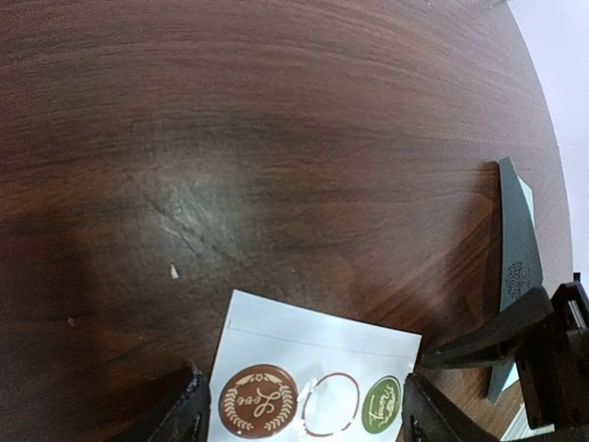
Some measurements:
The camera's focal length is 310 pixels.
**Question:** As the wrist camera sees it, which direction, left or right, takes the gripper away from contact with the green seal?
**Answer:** Left.

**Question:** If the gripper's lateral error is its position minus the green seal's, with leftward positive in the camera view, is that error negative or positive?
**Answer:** Positive.

